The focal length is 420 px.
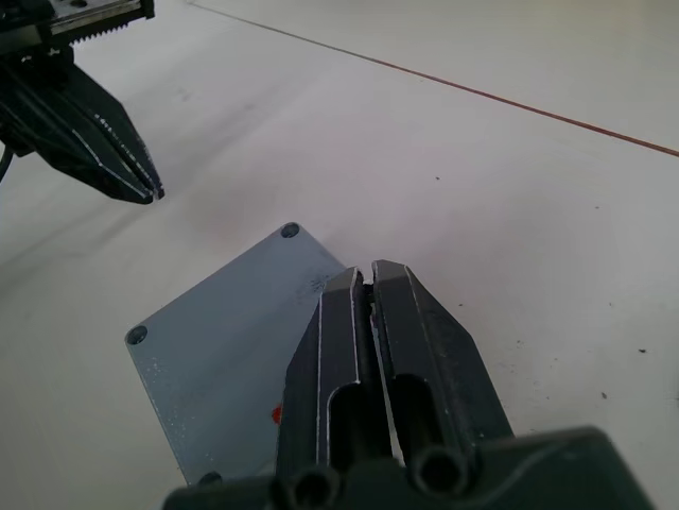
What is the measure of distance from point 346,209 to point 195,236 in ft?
0.293

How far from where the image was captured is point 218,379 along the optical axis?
0.109 meters

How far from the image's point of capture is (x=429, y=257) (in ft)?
0.628

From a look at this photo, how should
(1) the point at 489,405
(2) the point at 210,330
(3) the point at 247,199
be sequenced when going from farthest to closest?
1. (3) the point at 247,199
2. (2) the point at 210,330
3. (1) the point at 489,405

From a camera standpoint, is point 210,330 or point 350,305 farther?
point 210,330

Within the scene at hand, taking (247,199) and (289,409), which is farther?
(247,199)

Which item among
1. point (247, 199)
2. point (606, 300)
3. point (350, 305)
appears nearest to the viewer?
point (350, 305)

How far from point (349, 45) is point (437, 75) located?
0.269ft

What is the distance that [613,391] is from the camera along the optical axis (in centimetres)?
14.9

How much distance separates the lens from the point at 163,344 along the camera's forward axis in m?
0.121

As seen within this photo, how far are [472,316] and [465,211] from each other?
0.060m

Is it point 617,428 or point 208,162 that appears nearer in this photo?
point 617,428

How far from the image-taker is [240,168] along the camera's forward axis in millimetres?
257

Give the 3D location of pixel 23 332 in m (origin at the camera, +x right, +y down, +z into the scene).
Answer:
(-0.162, 0.041, 0.214)

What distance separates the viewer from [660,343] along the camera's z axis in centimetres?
15.8

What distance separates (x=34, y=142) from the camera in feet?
0.450

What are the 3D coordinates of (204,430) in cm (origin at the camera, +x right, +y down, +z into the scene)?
(-3.3, 4.4, 10.2)

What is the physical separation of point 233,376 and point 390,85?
0.239 metres

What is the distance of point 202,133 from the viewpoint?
29.0cm

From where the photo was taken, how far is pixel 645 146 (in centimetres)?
23.2

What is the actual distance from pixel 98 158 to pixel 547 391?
17.5cm

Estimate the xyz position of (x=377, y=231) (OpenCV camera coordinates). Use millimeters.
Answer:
(19, -10, 204)

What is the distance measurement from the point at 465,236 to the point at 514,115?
0.354ft
